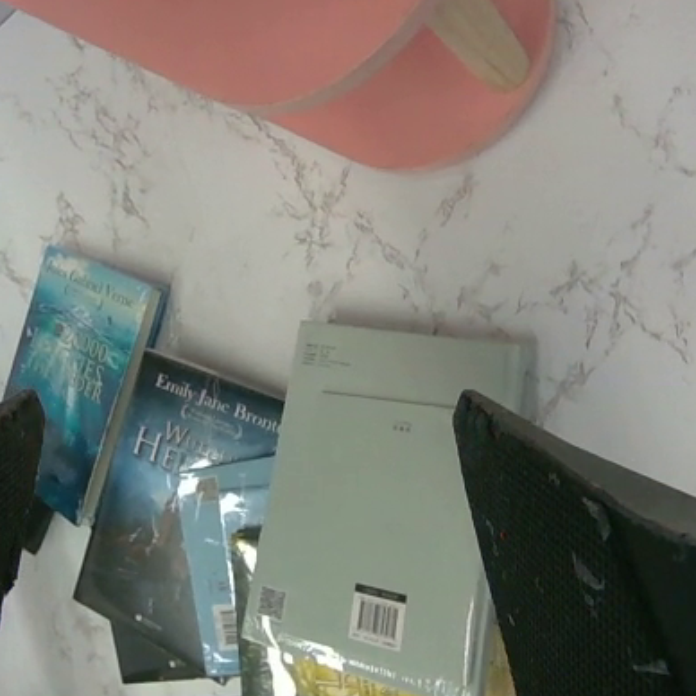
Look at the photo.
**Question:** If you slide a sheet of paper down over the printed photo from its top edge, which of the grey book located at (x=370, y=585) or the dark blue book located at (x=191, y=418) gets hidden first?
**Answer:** The dark blue book

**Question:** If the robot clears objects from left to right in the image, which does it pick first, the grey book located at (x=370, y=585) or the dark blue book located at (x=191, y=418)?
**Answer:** The dark blue book

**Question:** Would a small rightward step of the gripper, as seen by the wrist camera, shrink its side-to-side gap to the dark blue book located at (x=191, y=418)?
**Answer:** No

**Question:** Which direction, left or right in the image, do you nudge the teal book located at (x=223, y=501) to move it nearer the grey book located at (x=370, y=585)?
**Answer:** Right

